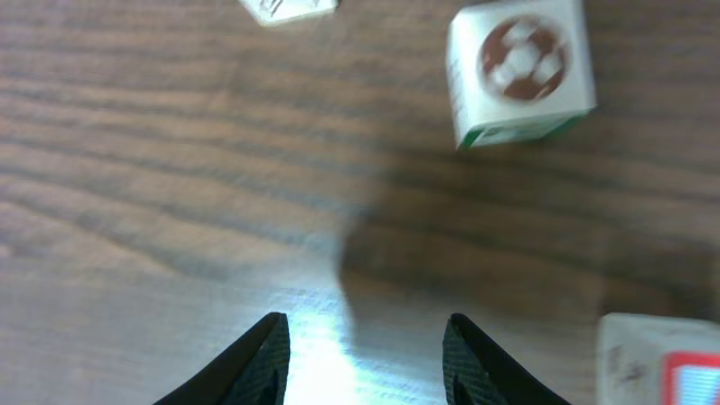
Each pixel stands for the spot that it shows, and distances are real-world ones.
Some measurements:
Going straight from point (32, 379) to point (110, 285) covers 5.3cm.
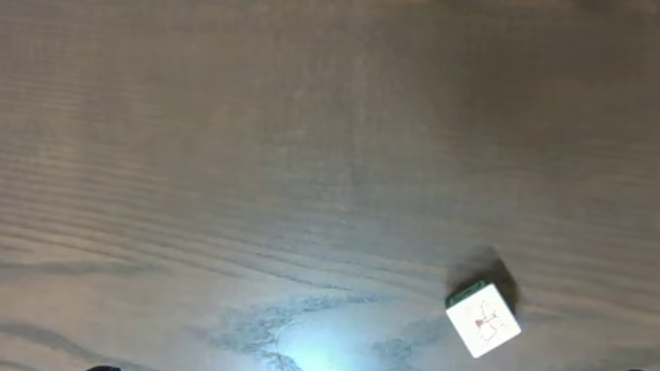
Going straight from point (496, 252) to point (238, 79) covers 19.3cm.
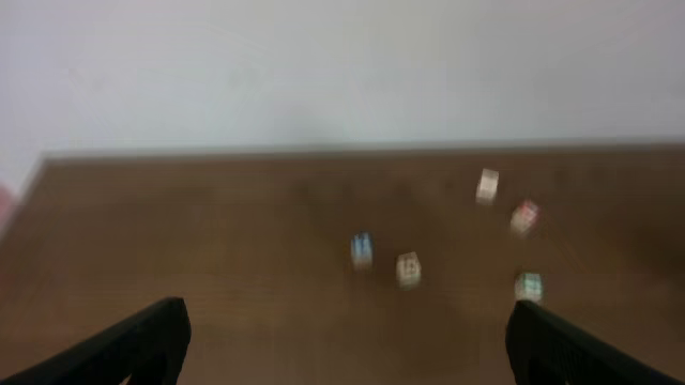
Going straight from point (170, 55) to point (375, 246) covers 47.2cm.
